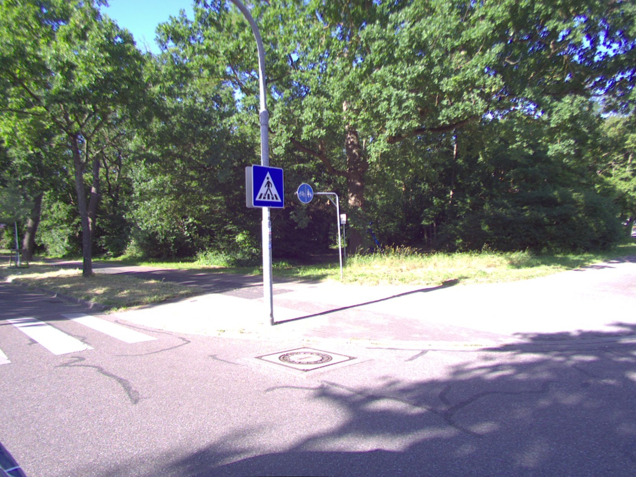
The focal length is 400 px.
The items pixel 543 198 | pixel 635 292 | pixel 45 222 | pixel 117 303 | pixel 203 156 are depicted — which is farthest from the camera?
pixel 45 222

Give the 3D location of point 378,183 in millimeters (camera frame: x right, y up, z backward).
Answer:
(3356, 3007, -22565)

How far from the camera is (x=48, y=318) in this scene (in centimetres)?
827

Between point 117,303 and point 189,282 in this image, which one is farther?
point 189,282

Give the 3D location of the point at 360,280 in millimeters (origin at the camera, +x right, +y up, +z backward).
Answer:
(1353, -1300, -12776)

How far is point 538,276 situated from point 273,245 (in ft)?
42.4

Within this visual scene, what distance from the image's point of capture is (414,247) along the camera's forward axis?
40673 mm

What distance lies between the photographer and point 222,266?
20.9 m

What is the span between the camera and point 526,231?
996 inches

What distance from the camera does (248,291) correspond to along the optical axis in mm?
11538

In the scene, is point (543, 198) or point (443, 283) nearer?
point (443, 283)

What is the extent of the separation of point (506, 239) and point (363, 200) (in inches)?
387

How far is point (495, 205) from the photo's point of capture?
27.6 meters

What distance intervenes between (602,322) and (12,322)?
11.3 metres

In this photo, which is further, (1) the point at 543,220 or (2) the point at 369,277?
(1) the point at 543,220

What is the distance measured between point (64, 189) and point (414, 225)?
3284 cm

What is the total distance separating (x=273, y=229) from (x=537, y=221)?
1669 centimetres

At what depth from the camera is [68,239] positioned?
116 feet

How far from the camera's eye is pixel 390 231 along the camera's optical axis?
4134 cm

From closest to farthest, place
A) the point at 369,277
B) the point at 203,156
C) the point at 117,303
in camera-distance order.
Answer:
1. the point at 117,303
2. the point at 369,277
3. the point at 203,156

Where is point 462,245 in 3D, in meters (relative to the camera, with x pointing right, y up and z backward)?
(9.41, -0.42, -26.64)

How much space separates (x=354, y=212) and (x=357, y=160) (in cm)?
346

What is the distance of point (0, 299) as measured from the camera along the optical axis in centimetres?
1166
